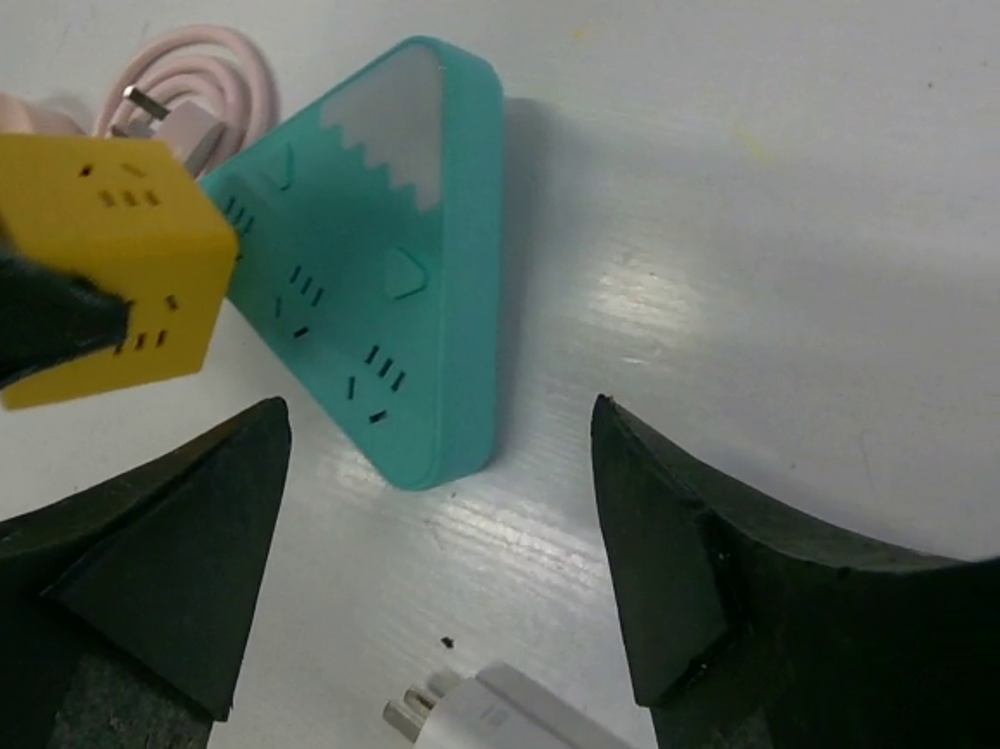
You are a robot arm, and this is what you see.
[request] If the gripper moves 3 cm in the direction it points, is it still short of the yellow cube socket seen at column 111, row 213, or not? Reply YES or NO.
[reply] YES.
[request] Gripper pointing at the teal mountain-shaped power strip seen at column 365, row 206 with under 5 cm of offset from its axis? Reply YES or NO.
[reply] YES.
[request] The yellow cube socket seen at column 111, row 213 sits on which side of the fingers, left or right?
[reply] Left.
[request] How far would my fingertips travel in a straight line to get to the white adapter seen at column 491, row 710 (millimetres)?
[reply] 110 mm.
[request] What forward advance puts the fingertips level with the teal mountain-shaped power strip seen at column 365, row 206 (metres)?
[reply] 0.08 m.
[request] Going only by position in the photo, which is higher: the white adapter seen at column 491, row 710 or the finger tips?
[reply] The finger tips.
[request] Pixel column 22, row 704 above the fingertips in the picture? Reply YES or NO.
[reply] NO.
